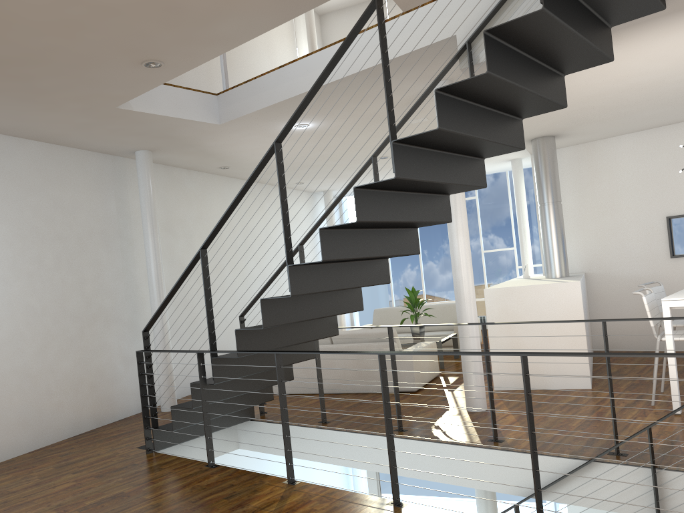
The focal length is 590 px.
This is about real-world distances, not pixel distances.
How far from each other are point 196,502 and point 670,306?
9.89ft

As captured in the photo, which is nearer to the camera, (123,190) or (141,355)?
(141,355)

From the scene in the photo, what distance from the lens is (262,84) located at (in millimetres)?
4485

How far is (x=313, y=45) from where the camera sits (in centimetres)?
424

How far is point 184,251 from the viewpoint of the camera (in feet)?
20.7

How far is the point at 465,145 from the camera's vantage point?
295 centimetres

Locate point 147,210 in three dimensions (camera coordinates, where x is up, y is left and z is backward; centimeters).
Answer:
(57, 178, -542)

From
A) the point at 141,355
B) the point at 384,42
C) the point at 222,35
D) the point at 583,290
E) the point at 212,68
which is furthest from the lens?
the point at 212,68

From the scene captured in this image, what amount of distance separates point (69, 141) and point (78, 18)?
2347 millimetres

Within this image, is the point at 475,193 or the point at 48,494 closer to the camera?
the point at 48,494

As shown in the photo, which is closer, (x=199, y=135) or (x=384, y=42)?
(x=384, y=42)

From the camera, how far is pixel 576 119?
5.05 m

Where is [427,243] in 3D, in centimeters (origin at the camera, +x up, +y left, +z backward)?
(47, -139, -966)

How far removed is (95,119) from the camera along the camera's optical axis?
4.36 meters

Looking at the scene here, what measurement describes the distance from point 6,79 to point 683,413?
4.54 m

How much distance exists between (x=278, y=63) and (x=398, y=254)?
6.37 feet

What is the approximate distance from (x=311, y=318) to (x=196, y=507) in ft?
4.03

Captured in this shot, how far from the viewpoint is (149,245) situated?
17.8 ft

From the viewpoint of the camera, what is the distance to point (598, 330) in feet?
20.6

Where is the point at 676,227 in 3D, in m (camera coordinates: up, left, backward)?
(0.44, -3.29, -5.81)

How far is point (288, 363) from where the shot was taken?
410 centimetres

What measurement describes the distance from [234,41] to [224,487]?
2.42 metres

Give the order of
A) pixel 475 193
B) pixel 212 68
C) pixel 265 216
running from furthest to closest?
1. pixel 475 193
2. pixel 265 216
3. pixel 212 68
